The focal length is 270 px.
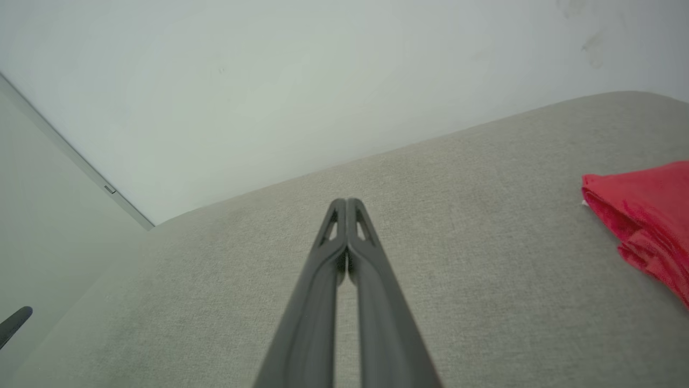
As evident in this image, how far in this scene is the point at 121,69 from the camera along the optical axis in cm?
66.0

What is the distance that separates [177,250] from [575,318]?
1.865 feet

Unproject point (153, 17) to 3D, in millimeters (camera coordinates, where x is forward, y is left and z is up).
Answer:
(579, 435, 399)

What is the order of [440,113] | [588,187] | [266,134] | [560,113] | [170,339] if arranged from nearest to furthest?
[588,187] → [170,339] → [560,113] → [440,113] → [266,134]

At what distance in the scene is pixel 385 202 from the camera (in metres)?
0.349

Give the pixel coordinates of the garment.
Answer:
[646, 215]

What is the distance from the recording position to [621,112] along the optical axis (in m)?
0.327

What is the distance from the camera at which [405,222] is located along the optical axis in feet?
0.997

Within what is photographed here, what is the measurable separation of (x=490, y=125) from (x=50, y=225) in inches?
47.09

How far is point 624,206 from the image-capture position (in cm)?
18.8

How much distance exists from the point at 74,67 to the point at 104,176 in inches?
15.27

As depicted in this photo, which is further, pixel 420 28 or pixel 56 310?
pixel 56 310

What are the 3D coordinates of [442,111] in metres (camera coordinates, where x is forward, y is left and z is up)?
(0.606, -0.230, 0.186)

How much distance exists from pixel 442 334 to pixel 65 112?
115.0cm

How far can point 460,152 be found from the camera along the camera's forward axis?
0.383 metres

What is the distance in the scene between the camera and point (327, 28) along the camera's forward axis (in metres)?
0.544

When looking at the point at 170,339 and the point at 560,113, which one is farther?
the point at 560,113

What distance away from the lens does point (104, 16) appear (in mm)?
590
